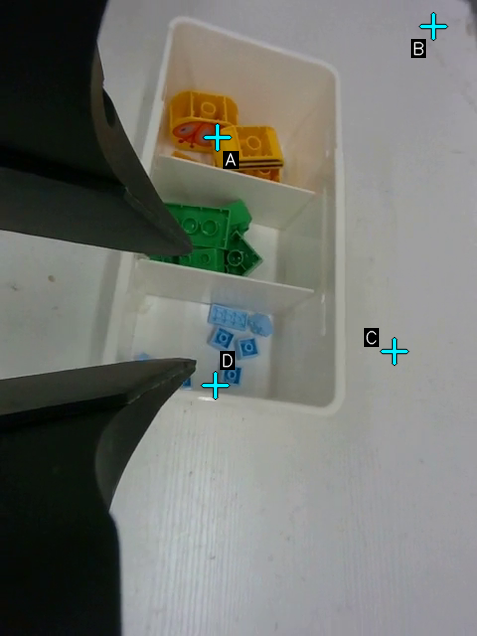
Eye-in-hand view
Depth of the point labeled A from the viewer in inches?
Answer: 13.1 in.
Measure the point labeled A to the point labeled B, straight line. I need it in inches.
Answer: 17.2 in.
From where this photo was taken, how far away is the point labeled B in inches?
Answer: 21.3 in.
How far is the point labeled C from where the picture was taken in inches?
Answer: 14.5 in.
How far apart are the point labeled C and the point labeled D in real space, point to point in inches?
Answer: 6.9 in.
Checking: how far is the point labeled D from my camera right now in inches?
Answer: 12.2 in.
